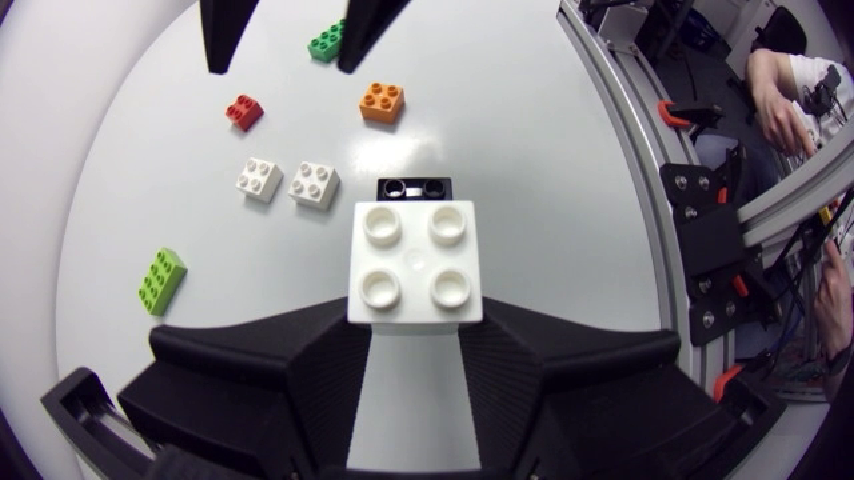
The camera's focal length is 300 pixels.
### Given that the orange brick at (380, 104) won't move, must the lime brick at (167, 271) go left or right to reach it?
Right.

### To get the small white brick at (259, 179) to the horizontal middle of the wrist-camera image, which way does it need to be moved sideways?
Right.

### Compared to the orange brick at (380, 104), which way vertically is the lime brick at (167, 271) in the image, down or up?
Down.

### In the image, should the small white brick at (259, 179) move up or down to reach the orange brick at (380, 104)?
Up.

